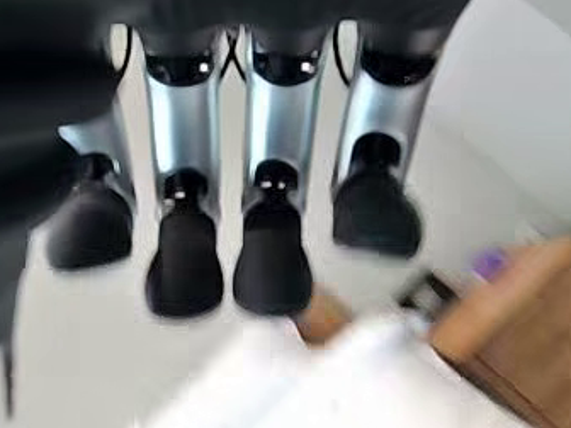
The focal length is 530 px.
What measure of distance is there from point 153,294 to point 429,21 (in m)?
0.104

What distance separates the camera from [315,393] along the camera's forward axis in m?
1.004

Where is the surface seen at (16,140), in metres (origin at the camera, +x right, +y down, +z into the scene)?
(-0.039, -0.011, 0.074)

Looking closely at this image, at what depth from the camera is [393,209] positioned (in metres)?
0.152

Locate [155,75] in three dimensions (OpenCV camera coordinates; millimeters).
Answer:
(-32, -34, 132)

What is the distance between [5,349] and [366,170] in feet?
0.324

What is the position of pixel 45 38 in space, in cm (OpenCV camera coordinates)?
(-2.8, -2.1, 6.2)

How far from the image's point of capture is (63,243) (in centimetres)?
15.0

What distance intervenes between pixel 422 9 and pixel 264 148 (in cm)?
6.5

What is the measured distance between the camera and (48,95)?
0.065 metres

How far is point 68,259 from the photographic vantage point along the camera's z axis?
5.90 inches

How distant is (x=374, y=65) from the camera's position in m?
0.128

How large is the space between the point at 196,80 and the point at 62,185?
58 millimetres

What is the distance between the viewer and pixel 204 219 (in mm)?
167

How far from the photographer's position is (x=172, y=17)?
0.101m

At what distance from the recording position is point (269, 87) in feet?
0.454
